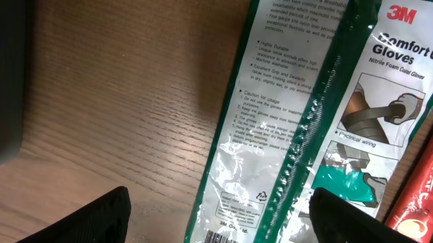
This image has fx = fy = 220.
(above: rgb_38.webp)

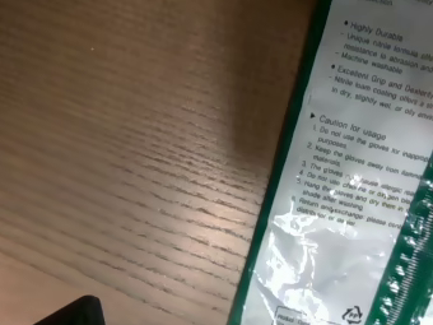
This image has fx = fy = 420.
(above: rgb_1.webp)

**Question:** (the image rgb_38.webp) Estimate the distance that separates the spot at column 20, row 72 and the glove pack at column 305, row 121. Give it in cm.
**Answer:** Estimated: 21.3 cm.

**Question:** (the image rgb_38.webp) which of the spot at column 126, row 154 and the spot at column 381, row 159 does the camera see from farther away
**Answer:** The spot at column 126, row 154 lies farther out.

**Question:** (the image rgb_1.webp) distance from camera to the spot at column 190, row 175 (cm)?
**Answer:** I'd estimate 17.1 cm.

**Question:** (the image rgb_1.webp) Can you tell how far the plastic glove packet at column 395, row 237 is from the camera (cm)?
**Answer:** Maybe 14.7 cm.

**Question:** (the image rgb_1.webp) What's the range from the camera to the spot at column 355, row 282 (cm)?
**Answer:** 15.4 cm, roughly.

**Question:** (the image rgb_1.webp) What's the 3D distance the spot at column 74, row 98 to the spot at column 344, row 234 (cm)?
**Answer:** roughly 12.0 cm

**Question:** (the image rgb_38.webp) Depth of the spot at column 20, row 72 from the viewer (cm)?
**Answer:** Close to 16.5 cm.

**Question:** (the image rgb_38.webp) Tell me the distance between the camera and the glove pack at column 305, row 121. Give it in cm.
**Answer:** It's roughly 14.8 cm from the lens.

